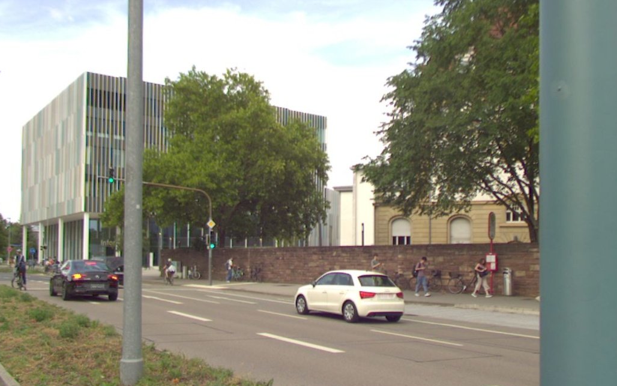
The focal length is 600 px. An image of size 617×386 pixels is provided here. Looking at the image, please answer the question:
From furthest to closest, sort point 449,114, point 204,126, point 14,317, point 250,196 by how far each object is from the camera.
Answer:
1. point 250,196
2. point 204,126
3. point 449,114
4. point 14,317

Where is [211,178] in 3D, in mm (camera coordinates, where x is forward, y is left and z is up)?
(38921, 6339, 901)

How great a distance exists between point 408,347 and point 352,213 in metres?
64.2

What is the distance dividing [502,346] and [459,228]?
119 feet

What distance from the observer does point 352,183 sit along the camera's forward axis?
75.8 m

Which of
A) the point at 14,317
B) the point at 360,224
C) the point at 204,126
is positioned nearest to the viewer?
the point at 14,317

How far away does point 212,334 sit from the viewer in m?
12.3

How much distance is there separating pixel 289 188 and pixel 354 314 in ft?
91.6

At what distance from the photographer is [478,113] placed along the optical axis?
23688 millimetres

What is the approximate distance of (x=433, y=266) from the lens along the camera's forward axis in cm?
2895

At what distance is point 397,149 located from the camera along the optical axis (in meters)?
29.3

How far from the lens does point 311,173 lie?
43.5m

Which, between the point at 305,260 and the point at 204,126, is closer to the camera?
the point at 305,260

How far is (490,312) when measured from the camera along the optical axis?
20862mm

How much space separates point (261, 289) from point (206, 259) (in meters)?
12.8

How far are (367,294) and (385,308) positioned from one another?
716mm

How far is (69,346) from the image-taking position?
29.8ft

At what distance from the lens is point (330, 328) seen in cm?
1463

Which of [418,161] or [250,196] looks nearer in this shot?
[418,161]

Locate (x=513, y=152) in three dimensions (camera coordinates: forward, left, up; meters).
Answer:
(24.59, -8.21, 1.54)

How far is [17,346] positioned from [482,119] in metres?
18.6

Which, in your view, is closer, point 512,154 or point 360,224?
point 512,154

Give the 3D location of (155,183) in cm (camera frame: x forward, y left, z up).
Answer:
(3963, 1019, 60)
